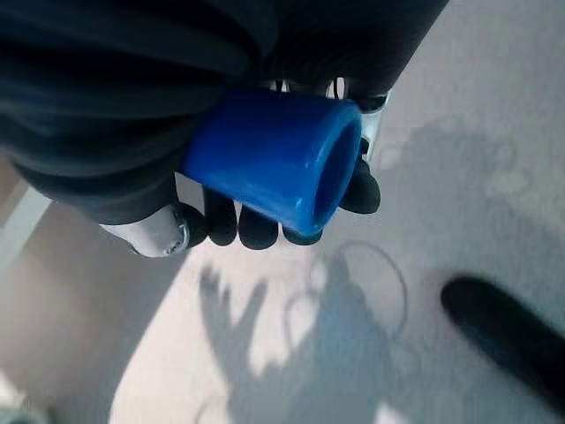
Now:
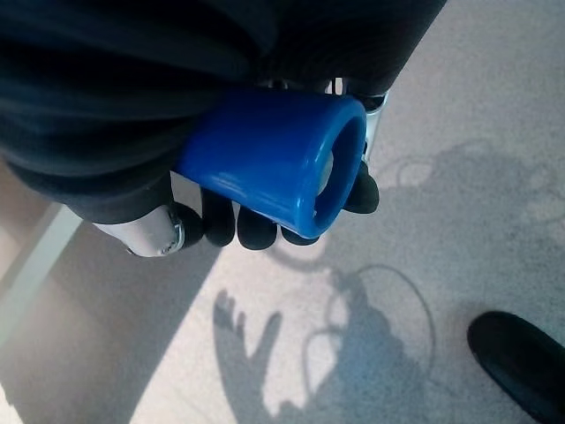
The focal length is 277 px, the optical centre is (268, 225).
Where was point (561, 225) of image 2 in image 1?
[531, 200]
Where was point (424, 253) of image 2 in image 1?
[402, 225]
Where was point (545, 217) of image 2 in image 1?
[516, 192]
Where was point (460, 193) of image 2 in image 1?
[439, 169]
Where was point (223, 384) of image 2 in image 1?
[210, 350]
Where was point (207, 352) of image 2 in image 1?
[194, 320]
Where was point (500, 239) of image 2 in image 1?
[474, 213]
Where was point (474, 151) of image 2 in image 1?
[455, 128]
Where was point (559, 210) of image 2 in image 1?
[530, 186]
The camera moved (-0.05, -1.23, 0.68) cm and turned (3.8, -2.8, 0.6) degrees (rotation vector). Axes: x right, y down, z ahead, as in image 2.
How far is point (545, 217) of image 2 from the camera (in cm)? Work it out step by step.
In image 1: (516, 192)
Lens distortion: small
Corrected for the turn = (516, 192) rotated by (-3.8, 2.8, -0.6) degrees = (540, 207)
Disparity in y = 207 − 217 = -10 px
Pixels from centre = 207 − 225 = -18 px
Depth = (focal length × move down − pixels from centre × move ahead) ÷ disparity = (277 × (-1.23) − (-18) × 0.68) ÷ (-10) = (-340.71 − (-12.24)) ÷ (-10) = -328.47 ÷ (-10) = 32.8 cm
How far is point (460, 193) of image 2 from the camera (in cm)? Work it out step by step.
In image 1: (439, 169)
Lens distortion: small
Corrected for the turn = (439, 169) rotated by (-3.8, 2.8, -0.6) degrees = (456, 185)
Disparity in y = 185 − 193 = -8 px, too small to triangulate
Estimated depth ≈ 36.1 cm
